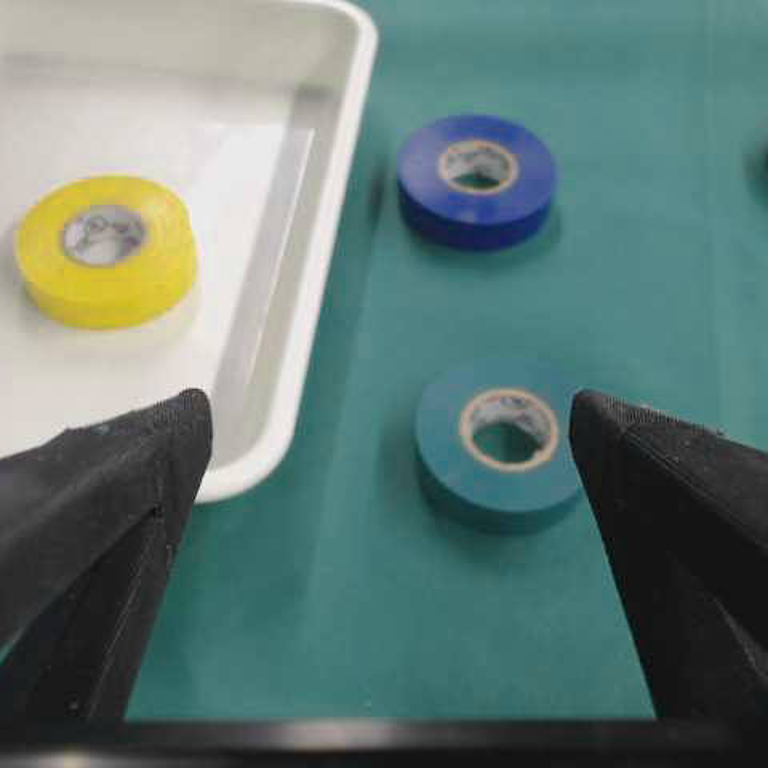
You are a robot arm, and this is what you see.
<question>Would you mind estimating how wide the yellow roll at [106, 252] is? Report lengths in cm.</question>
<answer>7.4 centimeters</answer>
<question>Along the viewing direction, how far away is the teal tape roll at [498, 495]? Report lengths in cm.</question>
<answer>37.0 centimeters</answer>
